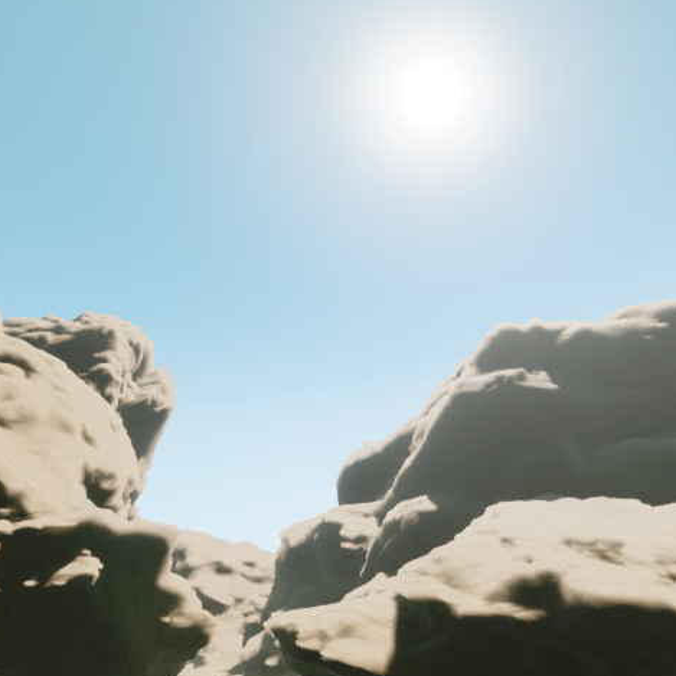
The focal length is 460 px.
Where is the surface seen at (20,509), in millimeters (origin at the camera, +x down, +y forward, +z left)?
(7913, 19740, 14592)

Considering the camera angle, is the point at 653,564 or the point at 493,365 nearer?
the point at 653,564

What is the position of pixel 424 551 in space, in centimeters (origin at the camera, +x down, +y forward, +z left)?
(2325, 5112, -910)

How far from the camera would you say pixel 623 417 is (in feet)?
206

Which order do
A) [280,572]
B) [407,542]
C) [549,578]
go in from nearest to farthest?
1. [549,578]
2. [407,542]
3. [280,572]

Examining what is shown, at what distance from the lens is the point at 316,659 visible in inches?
1059

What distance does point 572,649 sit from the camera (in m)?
23.8

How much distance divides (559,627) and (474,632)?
13.8 feet

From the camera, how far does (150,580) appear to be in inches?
799

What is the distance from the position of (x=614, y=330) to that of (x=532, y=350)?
40.5 ft

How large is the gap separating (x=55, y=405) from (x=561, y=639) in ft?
102

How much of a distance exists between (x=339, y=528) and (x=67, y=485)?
45.0 meters

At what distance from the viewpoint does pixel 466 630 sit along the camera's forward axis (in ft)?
84.5

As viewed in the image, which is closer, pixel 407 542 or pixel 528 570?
pixel 528 570

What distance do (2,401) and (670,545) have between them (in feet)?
130

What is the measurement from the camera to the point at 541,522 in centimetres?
3359

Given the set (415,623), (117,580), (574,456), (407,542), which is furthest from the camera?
(574,456)

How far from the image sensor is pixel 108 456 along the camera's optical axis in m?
31.1

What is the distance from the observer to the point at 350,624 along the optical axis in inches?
1102

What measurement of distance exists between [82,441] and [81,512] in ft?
32.8

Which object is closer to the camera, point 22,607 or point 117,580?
point 22,607

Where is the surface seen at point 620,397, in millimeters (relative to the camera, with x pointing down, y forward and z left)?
(7858, 64421, -36486)

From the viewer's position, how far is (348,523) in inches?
2467
